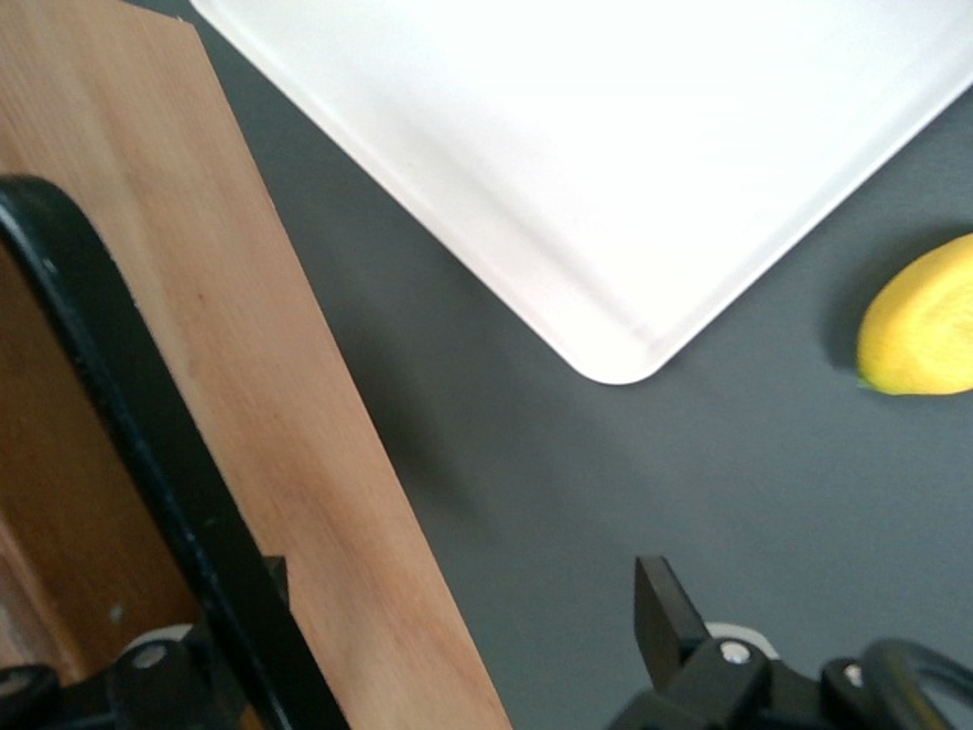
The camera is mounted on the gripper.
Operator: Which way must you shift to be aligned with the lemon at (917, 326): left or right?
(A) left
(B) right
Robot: (B)
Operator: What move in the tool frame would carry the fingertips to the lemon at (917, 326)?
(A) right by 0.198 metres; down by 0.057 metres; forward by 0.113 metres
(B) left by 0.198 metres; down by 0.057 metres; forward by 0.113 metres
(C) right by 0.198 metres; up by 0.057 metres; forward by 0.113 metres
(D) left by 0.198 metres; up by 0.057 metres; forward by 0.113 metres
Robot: (C)
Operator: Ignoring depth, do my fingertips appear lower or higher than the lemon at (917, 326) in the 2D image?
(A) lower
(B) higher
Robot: (A)
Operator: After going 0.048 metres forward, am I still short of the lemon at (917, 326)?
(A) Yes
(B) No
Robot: (A)
